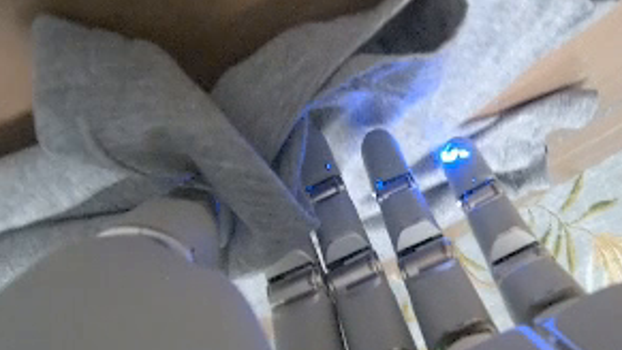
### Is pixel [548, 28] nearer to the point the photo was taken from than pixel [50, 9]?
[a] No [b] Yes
[a] No

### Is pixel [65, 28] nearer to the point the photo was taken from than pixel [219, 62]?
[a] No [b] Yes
[b] Yes

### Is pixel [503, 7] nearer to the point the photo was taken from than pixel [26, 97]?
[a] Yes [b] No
[b] No

